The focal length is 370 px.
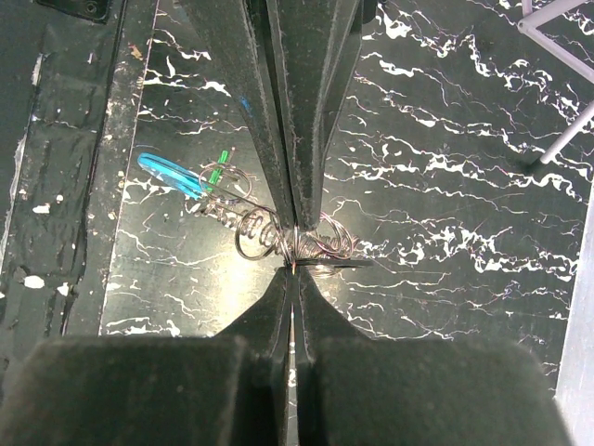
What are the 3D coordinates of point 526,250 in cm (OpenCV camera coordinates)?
(36.2, 3.7, 57.0)

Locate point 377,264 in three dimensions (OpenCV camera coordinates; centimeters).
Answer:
(10.8, 5.1, 49.2)

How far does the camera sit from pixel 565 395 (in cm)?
59.4

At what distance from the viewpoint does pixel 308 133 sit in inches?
4.15

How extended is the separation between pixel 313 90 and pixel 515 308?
0.60 meters

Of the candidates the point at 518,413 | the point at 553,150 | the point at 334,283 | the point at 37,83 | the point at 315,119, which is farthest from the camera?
the point at 553,150

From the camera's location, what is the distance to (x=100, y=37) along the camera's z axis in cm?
38.4

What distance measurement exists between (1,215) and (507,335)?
686mm

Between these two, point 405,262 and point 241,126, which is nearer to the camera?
point 241,126

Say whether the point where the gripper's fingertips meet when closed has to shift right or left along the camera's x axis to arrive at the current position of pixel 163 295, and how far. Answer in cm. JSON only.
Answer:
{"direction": "left", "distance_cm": 15.0}

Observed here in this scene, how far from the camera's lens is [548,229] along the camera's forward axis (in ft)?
1.91

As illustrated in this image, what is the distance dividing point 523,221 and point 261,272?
422 millimetres

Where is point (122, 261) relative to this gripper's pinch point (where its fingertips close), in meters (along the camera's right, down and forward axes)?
(-0.191, 0.018, 0.249)

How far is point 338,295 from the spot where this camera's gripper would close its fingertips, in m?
0.34

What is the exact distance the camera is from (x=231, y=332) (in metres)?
0.08

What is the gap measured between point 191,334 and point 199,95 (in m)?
0.28

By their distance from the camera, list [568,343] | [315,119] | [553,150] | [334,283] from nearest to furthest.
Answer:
[315,119]
[334,283]
[553,150]
[568,343]

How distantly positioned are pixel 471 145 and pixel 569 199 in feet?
0.71

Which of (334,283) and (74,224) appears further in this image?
(334,283)

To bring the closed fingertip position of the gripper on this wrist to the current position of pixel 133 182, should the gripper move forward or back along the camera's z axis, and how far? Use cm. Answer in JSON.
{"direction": "forward", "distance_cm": 24.8}

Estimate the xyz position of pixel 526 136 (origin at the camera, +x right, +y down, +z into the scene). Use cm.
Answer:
(35.5, -14.0, 55.8)

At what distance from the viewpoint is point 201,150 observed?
16.40 inches

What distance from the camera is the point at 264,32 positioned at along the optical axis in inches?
3.80

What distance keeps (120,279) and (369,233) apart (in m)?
0.31

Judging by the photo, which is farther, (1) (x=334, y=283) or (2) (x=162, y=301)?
(1) (x=334, y=283)

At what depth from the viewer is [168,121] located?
40.4 cm

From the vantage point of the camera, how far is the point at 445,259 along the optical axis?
0.52 m
